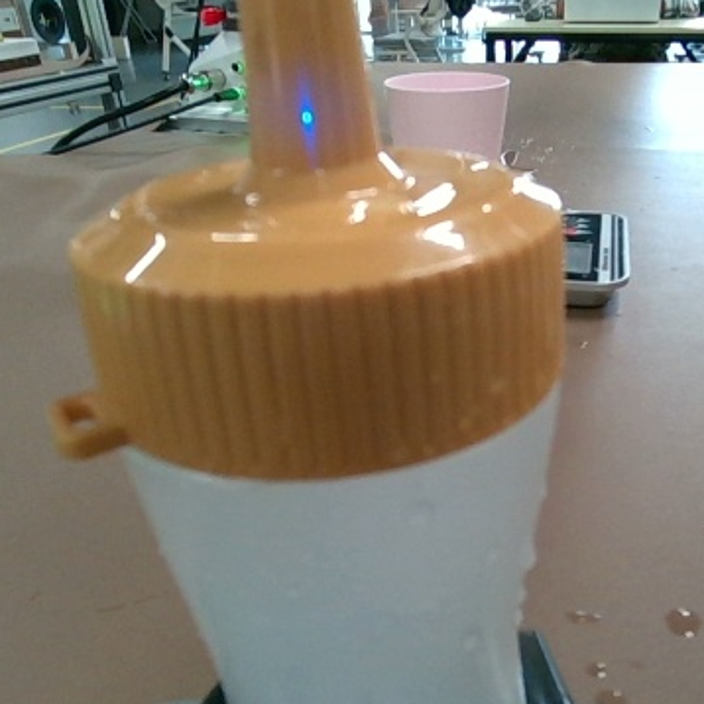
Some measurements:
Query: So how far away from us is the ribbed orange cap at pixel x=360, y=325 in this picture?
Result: The depth is 7.9 cm.
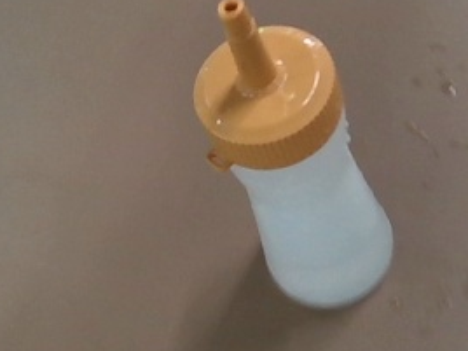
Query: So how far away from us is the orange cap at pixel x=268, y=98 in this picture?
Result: The depth is 24.9 cm.
